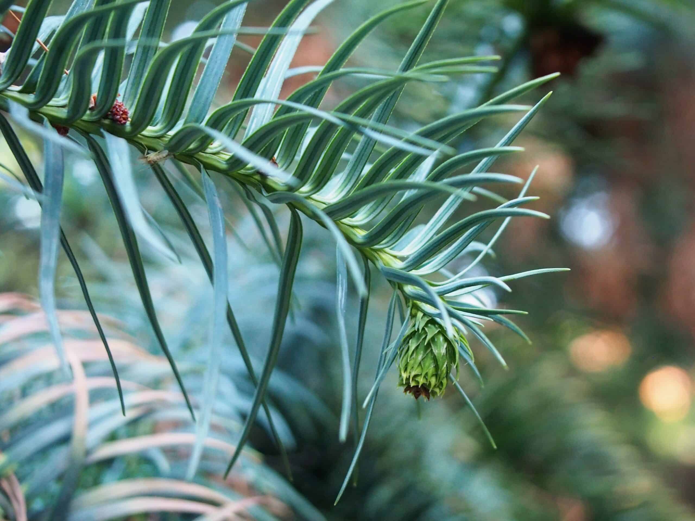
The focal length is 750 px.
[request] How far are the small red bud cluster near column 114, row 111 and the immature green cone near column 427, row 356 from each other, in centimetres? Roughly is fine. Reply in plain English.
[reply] The actual distance between the small red bud cluster near column 114, row 111 and the immature green cone near column 427, row 356 is close to 7 cm.
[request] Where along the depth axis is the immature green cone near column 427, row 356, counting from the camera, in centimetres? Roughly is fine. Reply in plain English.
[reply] The immature green cone near column 427, row 356 is at a depth of 13 cm.
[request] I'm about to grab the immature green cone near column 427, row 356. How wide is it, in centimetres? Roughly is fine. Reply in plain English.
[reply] A gripper closing on the immature green cone near column 427, row 356 needs an opening of about 1 cm.
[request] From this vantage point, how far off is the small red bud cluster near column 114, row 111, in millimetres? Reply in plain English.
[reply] The distance from the camera to the small red bud cluster near column 114, row 111 is 124 mm.
